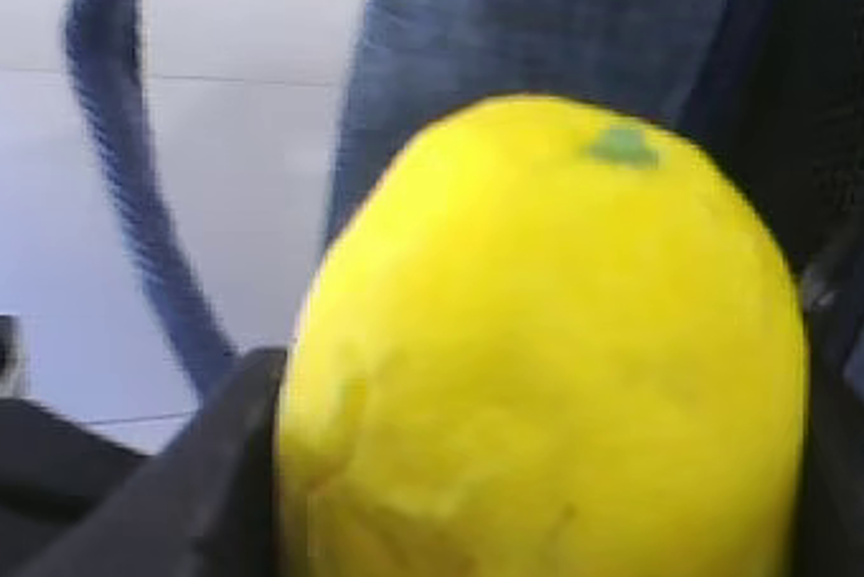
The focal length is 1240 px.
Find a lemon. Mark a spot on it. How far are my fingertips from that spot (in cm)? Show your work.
Where the fingertips would meet: at (522, 426), depth ≈ 12.1 cm
Lemon: at (537, 428), depth ≈ 9.1 cm
Ahead = object depth - fingertip depth = 9.1 - 12.1 = -3.0 cm
Right of the fingertips ≈ 0.1 cm
Down from the fingertips ≈ -0.6 cm
Straight-line distance = √(ahead² + right² + down²) = √((-3.0)² + 0.1² + (-0.6)²) = 3.1 cm
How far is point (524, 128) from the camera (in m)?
0.103
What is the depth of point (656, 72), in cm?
13.8
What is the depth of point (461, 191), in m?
0.098
